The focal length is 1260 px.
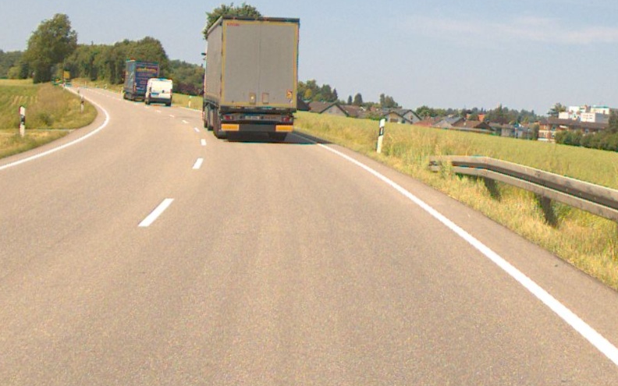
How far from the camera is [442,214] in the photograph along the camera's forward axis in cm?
1733

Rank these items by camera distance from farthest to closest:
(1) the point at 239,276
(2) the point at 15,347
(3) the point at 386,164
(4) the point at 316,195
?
1. (3) the point at 386,164
2. (4) the point at 316,195
3. (1) the point at 239,276
4. (2) the point at 15,347

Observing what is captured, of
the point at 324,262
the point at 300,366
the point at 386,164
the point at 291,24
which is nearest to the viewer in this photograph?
the point at 300,366

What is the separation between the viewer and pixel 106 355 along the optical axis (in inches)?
303

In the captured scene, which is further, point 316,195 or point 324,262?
point 316,195

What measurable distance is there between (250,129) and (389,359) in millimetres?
33248

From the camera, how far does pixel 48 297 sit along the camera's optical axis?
995 cm

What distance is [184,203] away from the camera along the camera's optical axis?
18581 mm

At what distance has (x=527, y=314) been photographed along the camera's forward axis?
9.20 m

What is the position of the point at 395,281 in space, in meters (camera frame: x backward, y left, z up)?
(-10.78, -0.74, -0.72)

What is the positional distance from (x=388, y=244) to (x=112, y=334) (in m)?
5.66

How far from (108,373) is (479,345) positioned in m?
2.36

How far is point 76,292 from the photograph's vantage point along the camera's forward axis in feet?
33.3

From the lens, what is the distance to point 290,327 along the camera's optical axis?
8.70 metres

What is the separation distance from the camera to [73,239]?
547 inches

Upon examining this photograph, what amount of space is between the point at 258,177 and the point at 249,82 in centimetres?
1630

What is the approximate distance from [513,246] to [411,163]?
15.4 m

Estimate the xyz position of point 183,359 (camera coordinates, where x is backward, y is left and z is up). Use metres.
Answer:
(-7.71, 0.75, -0.95)

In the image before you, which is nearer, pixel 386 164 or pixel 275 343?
pixel 275 343

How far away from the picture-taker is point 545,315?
916 centimetres

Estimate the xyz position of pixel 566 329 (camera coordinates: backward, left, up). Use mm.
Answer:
(-8568, -1754, -886)

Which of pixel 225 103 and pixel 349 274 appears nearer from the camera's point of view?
pixel 349 274

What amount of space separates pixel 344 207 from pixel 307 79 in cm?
2241
